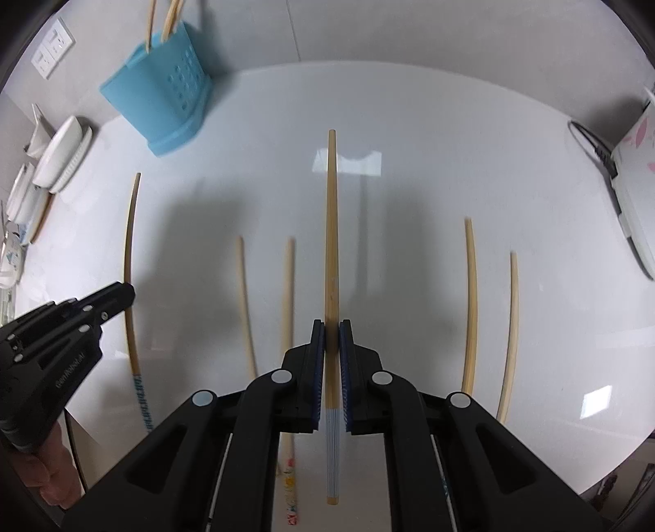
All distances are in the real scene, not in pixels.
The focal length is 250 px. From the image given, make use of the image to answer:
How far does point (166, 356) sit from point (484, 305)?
0.26m

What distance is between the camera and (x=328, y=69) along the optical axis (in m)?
0.25

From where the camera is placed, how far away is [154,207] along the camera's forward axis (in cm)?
21.6

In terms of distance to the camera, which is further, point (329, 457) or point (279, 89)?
point (279, 89)

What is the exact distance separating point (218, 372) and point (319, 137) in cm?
22.0

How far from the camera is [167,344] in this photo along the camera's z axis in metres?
0.17

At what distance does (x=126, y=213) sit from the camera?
22.1 cm

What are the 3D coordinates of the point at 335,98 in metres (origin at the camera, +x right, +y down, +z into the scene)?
(0.002, -0.183, 0.231)

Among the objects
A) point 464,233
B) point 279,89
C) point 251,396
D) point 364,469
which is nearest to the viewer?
point 251,396

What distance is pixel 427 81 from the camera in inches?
9.14

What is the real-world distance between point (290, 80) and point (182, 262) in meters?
0.25

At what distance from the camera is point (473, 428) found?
2.05 inches

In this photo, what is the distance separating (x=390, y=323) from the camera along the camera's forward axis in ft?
0.54

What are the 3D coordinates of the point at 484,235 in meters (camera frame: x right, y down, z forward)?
(0.120, -0.026, 0.175)

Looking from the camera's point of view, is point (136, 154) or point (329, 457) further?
point (136, 154)

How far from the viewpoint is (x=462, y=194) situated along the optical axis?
186 mm

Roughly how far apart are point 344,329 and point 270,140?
0.20 meters

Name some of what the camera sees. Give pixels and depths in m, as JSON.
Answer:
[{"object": "holder", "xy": [164, 98], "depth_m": 0.176}]
